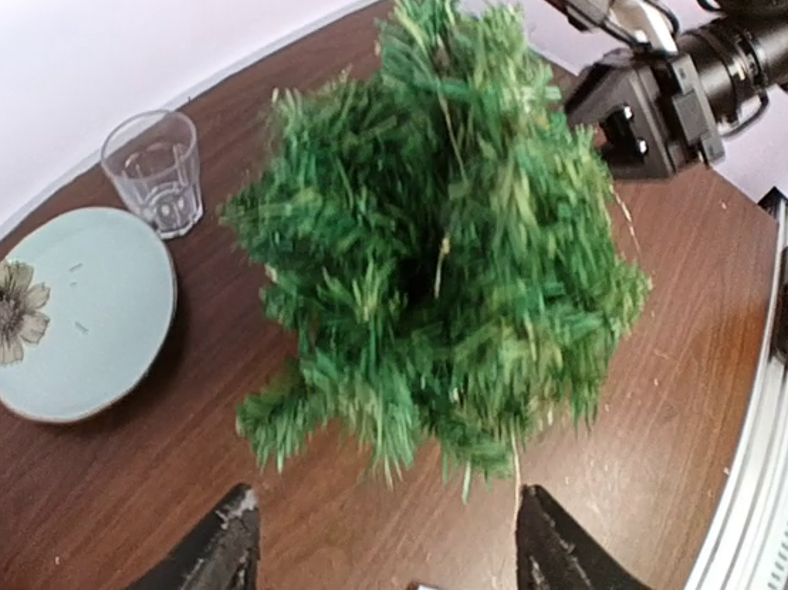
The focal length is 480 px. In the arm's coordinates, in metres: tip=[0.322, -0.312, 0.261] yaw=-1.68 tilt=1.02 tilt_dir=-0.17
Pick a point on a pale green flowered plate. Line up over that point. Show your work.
Pale green flowered plate: pixel (77, 307)
Where the gripper would land: (352, 536)
Gap right in the picture: about -0.245 m
Gap up in the picture: about 0.155 m
Picture right, in the arm's axes = (cos(yaw), sin(yaw)) = (cos(-1.68), sin(-1.68)) = (-0.109, -0.994)
Picture up, in the arm's axes = (-sin(yaw), cos(yaw)) = (0.994, -0.109)
Move = gap right * picture right + gap up * picture up = -0.245 * (-0.109, -0.994) + 0.155 * (0.994, -0.109) = (0.181, 0.227) m
Target = tip + move = (0.322, -0.312) + (0.181, 0.227) = (0.503, -0.085) m
Length of the move = sqrt(0.181^2 + 0.227^2) = 0.290 m
Lined up to begin with (within 0.02 m)? 0.290 >= 0.02, so no
